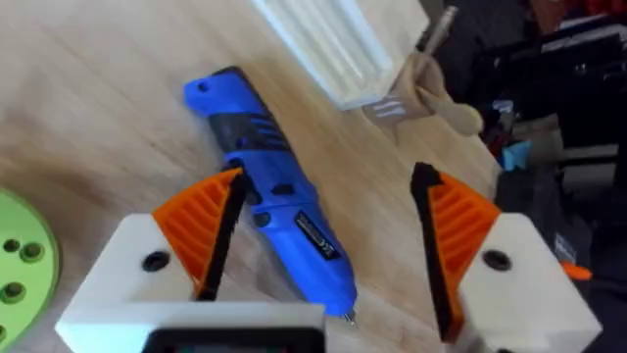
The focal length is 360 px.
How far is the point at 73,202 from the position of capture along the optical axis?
20.7 centimetres

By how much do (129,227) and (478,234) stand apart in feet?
0.413

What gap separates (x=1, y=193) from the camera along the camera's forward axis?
17.2 centimetres

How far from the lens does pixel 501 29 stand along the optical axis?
2698mm

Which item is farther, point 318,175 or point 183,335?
point 318,175

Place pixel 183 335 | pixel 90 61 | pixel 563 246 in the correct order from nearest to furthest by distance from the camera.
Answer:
pixel 183 335, pixel 90 61, pixel 563 246

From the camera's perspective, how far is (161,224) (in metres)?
0.134

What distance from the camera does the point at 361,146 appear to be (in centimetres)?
36.5

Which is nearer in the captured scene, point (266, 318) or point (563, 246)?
point (266, 318)

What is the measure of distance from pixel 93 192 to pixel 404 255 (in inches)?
11.67

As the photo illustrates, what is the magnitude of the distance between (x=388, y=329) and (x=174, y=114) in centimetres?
28.3

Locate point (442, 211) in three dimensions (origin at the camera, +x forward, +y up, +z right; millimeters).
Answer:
(142, -16, 50)

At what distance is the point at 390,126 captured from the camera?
0.393m

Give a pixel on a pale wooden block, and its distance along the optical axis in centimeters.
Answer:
(337, 39), 30.8 centimeters

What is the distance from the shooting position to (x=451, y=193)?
0.152 meters

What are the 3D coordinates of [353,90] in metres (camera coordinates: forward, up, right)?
(0.328, 0.074, 0.033)

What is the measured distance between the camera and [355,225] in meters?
0.347

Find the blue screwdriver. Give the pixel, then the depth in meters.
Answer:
(269,205), 0.247 meters

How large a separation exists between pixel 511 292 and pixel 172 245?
10.9cm
